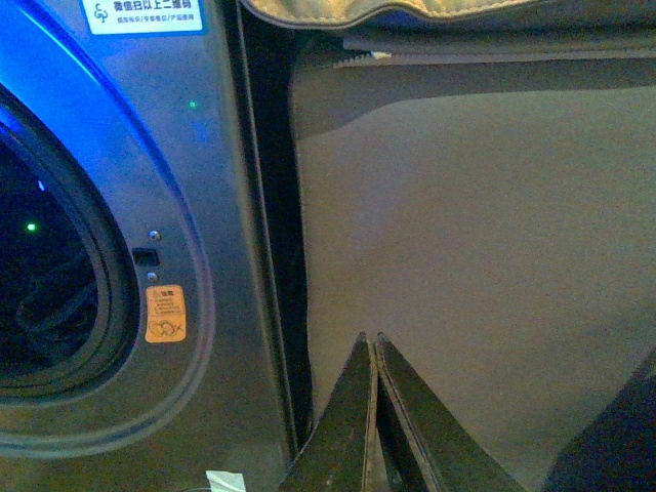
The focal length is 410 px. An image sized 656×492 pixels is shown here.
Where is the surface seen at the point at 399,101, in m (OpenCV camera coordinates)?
(0.045, -0.094, 0.257)

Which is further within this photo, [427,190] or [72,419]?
[72,419]

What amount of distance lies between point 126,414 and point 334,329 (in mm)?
249

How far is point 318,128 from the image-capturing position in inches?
10.75

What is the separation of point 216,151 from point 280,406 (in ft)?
0.846

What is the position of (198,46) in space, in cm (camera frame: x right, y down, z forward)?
(-7.3, -11.5, 22.7)

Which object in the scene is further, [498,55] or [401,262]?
[401,262]

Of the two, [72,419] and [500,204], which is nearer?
[500,204]

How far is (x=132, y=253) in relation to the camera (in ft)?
1.038

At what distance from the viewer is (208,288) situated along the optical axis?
326 millimetres

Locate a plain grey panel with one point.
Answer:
[481, 255]

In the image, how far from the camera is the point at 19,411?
1.469 ft

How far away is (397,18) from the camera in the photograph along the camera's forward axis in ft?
0.678

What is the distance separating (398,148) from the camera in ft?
0.894

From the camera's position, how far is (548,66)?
240 mm

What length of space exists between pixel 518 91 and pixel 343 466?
0.837 feet

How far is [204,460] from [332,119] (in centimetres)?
39.8

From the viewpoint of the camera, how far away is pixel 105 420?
43.9 centimetres
